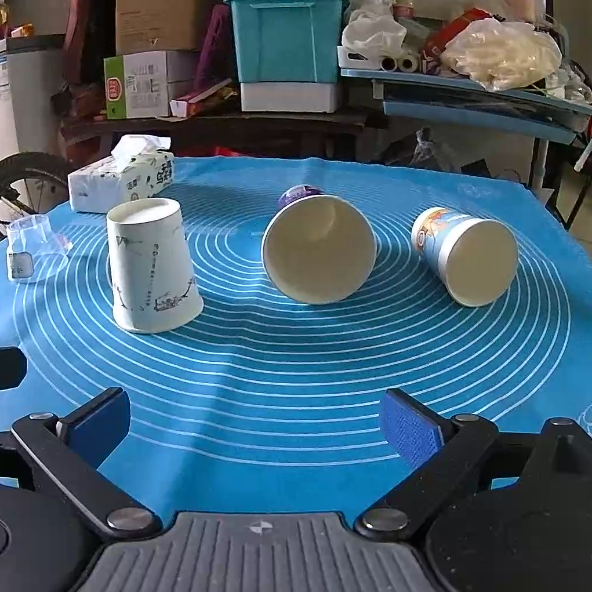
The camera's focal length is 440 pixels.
With the camera looking straight north, which compass direction, west or east, leads from the purple cup at (x=316, y=247) toward the orange-and-blue cup at (x=465, y=253)? Return JSON. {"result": "east"}
If you had to point to where the white printed paper cup at (x=150, y=267) is, would you point left or right of centre? Return JSON. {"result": "left"}
Trading the positions of the orange-and-blue cup at (x=465, y=253) and the white printed paper cup at (x=150, y=267), which of them, the orange-and-blue cup at (x=465, y=253) or the white printed paper cup at (x=150, y=267), moves to the left? Return JSON. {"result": "the orange-and-blue cup"}
